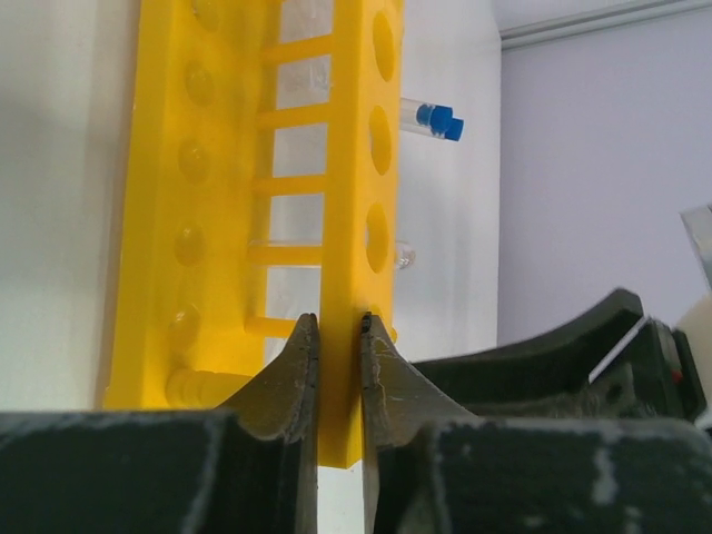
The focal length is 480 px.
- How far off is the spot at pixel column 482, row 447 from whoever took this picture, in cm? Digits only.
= 3.2
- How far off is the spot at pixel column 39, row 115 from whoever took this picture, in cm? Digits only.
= 14.6
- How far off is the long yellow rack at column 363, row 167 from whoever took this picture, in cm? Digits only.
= 13.8
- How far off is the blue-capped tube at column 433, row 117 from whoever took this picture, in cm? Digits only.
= 25.4
